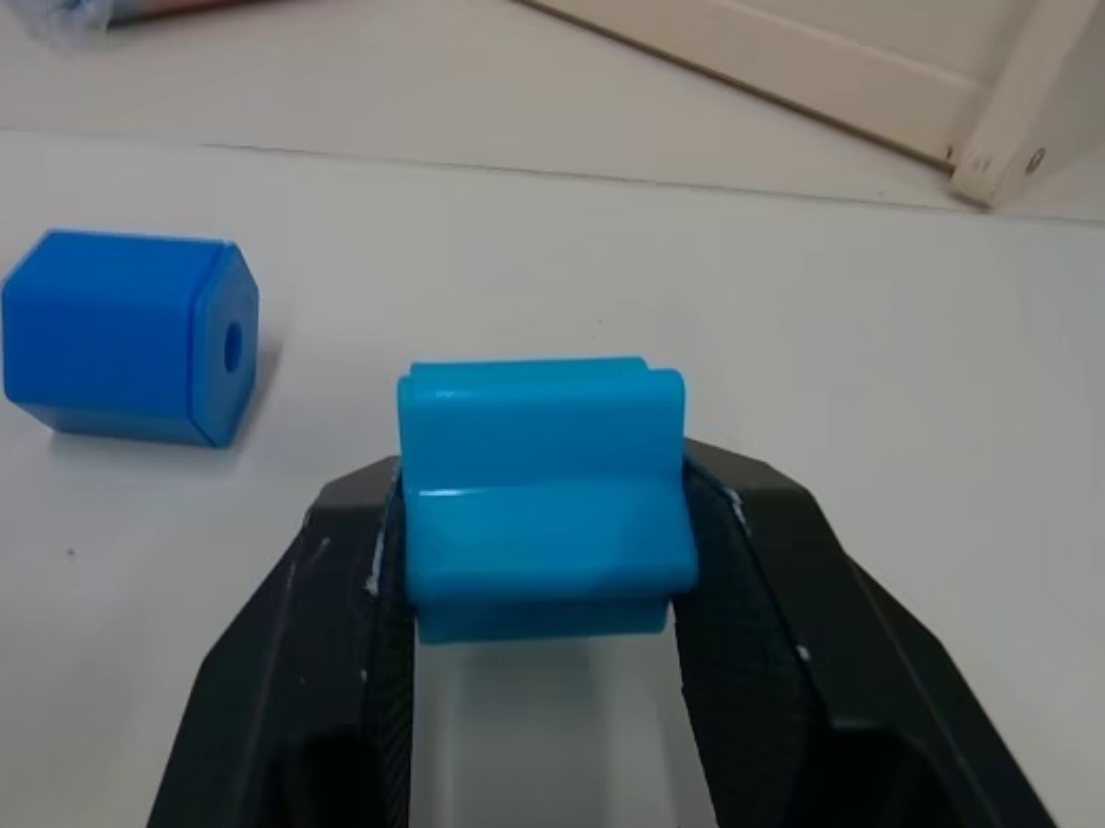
Measure the width of the cyan block from the image. Round it. Write numbers in words.
three centimetres
How far away from the viewer does the cyan block sit? Round it. Write numbers in words.
eight centimetres
